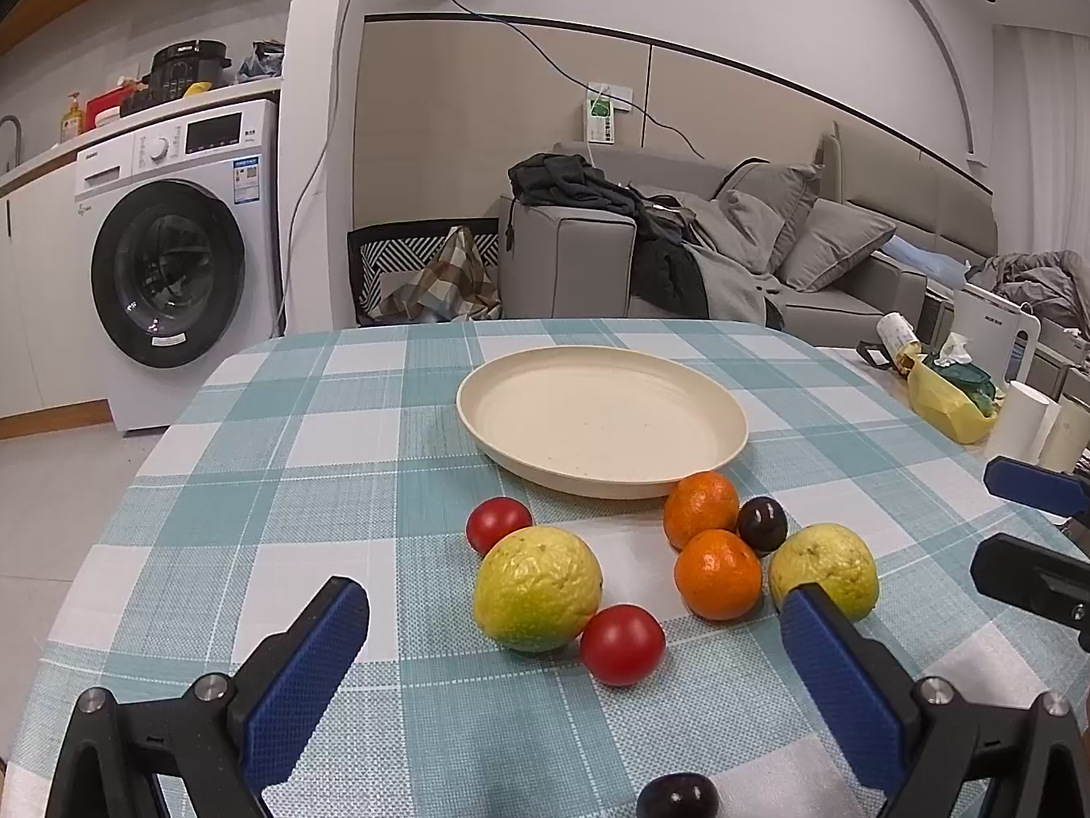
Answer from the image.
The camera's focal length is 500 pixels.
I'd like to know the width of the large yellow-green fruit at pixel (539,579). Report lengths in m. 0.05 meters
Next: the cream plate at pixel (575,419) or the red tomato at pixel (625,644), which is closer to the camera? the red tomato
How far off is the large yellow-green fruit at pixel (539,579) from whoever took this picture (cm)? 17 centimeters
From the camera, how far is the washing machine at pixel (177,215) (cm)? 81 centimeters
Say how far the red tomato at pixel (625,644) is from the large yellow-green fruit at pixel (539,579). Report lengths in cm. 4 centimeters
